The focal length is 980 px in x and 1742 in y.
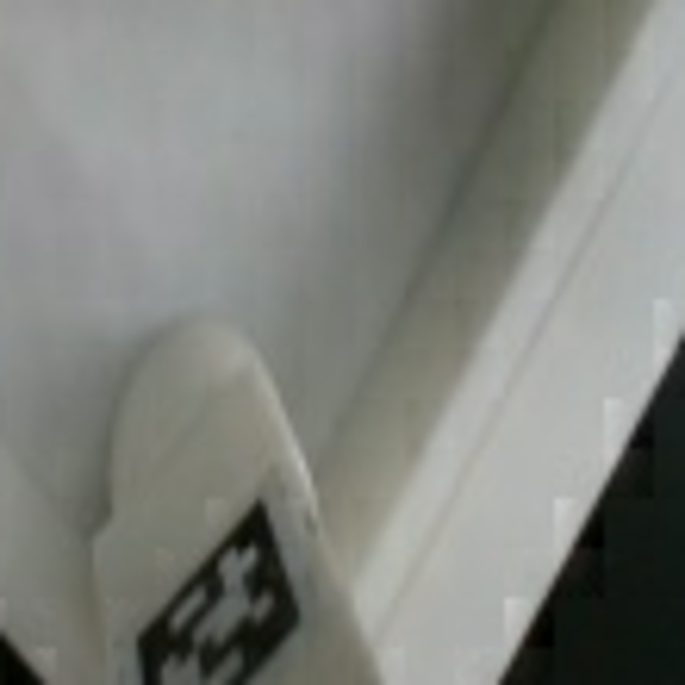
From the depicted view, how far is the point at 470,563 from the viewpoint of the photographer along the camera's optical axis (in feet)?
0.545

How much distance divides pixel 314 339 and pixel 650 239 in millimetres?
56

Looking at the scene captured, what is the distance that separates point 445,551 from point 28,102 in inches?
3.14

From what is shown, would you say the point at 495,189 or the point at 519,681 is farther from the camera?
the point at 519,681

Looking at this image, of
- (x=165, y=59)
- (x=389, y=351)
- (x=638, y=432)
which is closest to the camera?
(x=165, y=59)

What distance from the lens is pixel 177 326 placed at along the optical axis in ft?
0.552

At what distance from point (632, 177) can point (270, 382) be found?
0.205 feet

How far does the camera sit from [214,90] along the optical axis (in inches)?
6.39

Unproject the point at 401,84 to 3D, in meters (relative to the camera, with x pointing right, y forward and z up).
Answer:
(0.010, 0.172, 0.025)

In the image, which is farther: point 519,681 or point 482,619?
point 519,681

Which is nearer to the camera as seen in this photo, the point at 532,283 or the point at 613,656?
the point at 532,283

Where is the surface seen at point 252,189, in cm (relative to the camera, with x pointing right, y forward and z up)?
(-1.5, 16.7, 1.5)

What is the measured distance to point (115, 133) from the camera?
0.159 meters

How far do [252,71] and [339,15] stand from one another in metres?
0.016

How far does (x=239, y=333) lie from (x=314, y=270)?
1.5 cm

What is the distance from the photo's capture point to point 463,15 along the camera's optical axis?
17.2 centimetres

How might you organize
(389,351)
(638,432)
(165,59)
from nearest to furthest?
(165,59) → (389,351) → (638,432)

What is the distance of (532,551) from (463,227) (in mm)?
34

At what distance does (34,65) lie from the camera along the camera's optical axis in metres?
0.153

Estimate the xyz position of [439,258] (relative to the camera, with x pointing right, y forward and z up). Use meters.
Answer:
(0.017, 0.179, 0.008)

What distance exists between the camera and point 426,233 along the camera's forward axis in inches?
7.03

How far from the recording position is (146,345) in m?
0.167

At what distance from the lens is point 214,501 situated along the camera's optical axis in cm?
14.2
